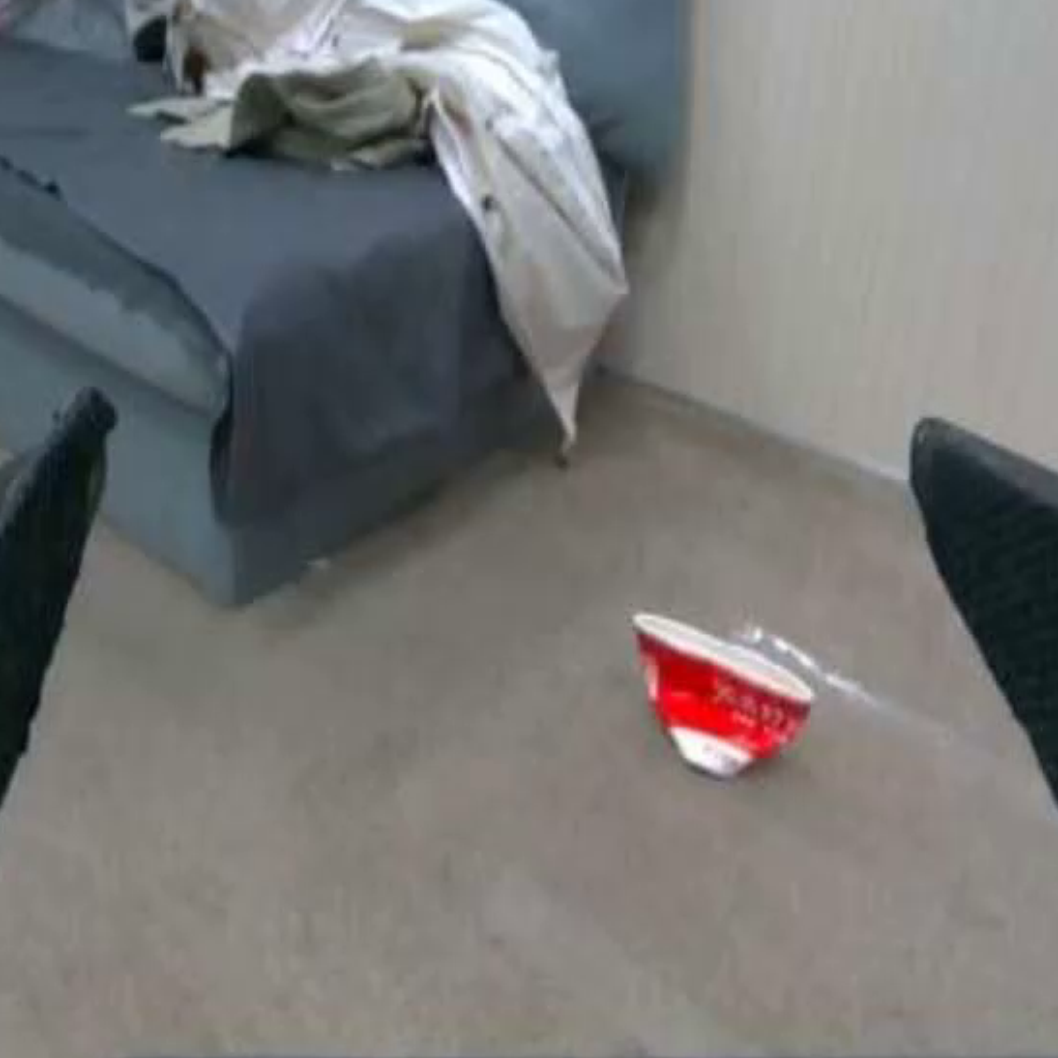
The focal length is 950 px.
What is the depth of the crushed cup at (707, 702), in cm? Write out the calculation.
Actual size ≈ 13.2 cm
Edge pixels: (646, 681), (800, 734)
Apparent size = √((800 − 646)² + (734 − 681)²) = 163 px
Depth = focal length × actual size / apparent size = 950 × 13.2 / 163 = 76.9 cm
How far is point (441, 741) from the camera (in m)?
0.834
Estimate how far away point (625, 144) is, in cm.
126.3
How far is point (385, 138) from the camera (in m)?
1.139
